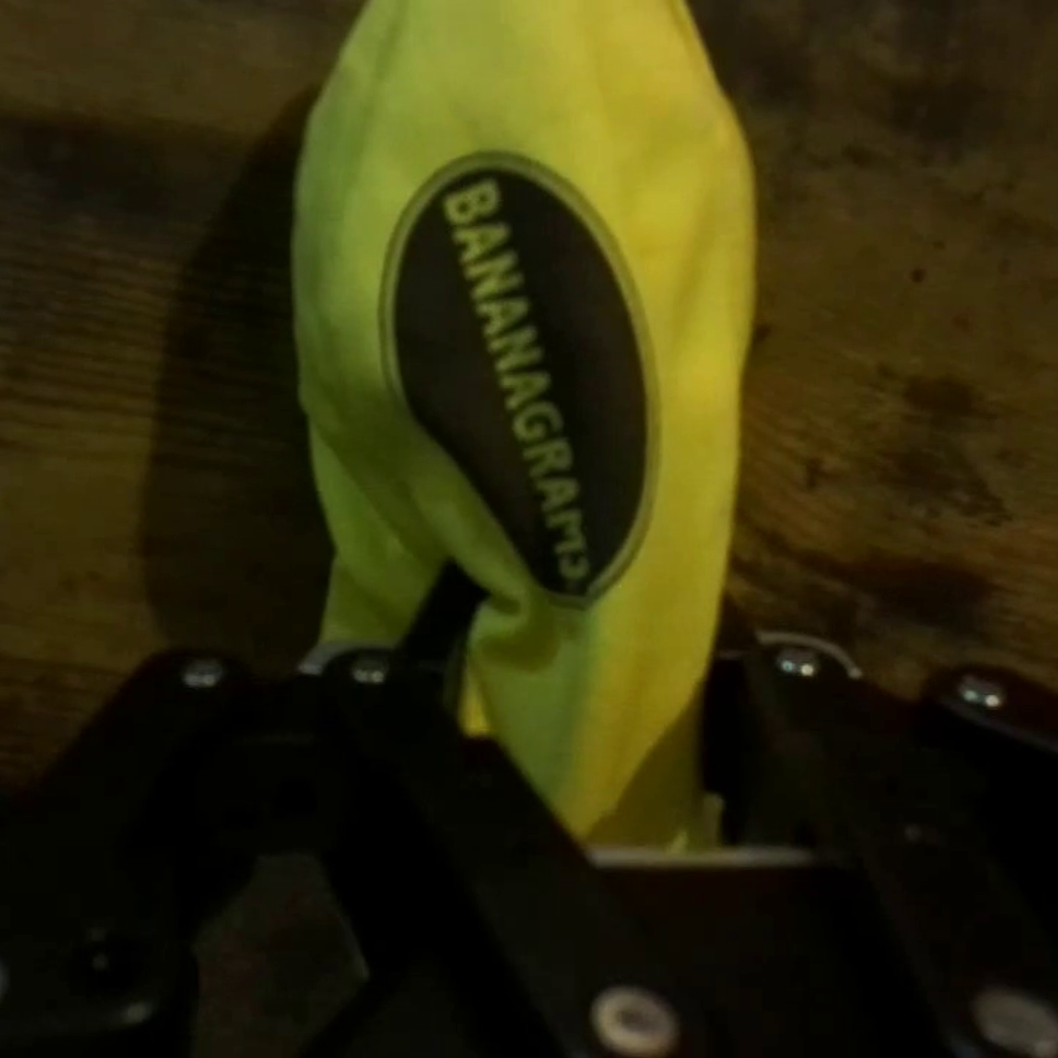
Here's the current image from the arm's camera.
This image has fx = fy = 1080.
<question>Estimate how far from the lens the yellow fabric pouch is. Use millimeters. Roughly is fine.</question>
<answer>124 millimeters</answer>
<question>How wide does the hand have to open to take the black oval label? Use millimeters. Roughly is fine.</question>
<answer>28 millimeters</answer>
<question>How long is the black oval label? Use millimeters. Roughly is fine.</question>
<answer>45 millimeters</answer>
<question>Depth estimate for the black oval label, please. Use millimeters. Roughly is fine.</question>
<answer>126 millimeters</answer>
